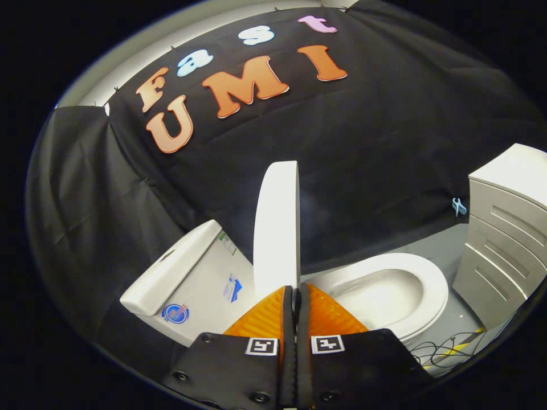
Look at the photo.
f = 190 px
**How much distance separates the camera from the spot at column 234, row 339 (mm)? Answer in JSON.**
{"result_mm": 66}

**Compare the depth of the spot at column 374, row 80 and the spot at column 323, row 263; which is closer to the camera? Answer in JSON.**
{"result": "spot at column 374, row 80"}

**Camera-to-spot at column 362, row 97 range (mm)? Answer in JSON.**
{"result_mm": 718}

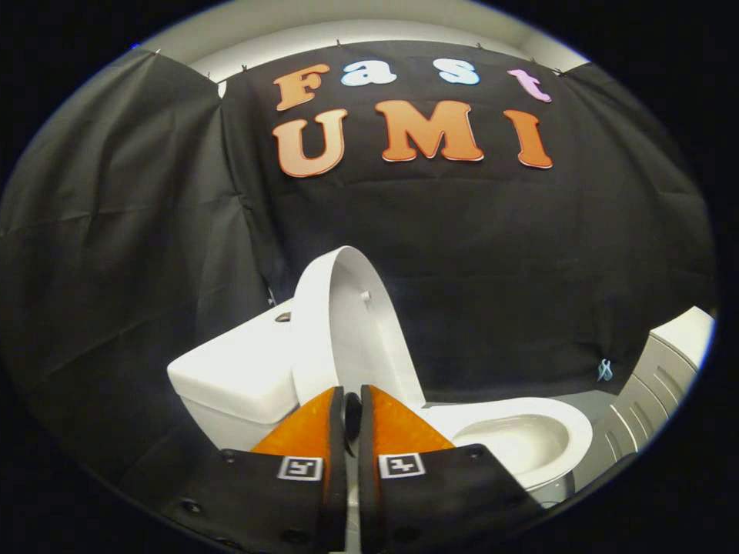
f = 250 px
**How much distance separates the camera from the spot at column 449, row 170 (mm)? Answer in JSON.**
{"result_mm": 790}

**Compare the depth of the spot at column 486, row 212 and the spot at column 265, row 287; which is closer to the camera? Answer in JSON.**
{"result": "spot at column 486, row 212"}

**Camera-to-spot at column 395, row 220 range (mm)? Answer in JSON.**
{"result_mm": 873}

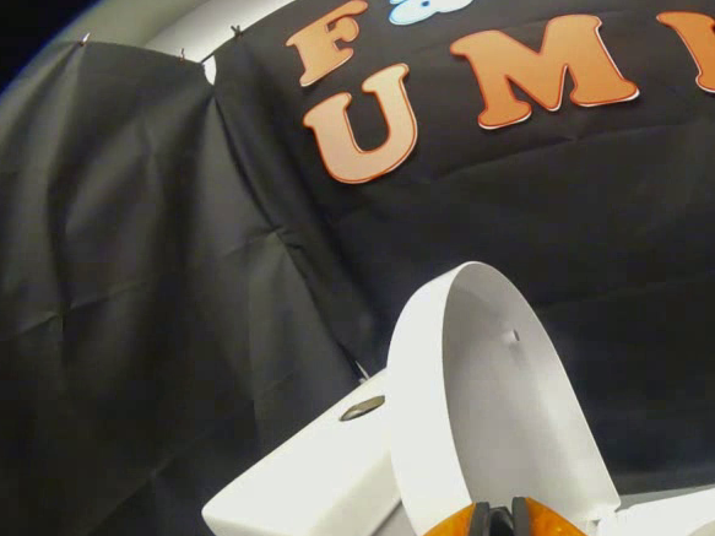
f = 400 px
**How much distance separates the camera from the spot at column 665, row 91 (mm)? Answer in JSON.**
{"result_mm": 623}

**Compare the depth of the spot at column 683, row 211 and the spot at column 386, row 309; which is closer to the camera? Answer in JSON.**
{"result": "spot at column 683, row 211"}

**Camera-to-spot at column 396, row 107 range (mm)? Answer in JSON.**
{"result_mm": 904}

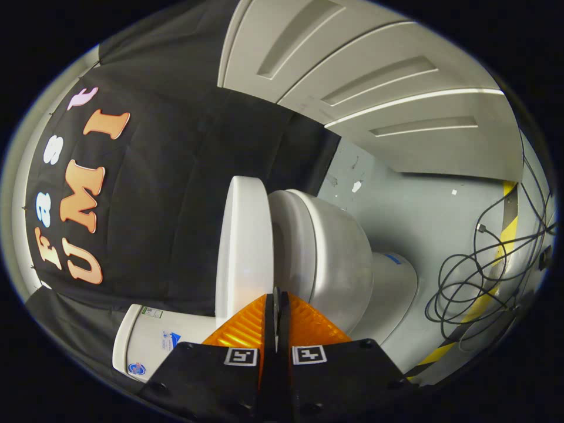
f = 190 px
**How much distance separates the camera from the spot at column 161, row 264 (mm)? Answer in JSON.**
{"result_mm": 886}

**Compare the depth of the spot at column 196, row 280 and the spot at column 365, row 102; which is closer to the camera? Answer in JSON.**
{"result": "spot at column 365, row 102"}

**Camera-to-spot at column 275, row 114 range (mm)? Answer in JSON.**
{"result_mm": 965}

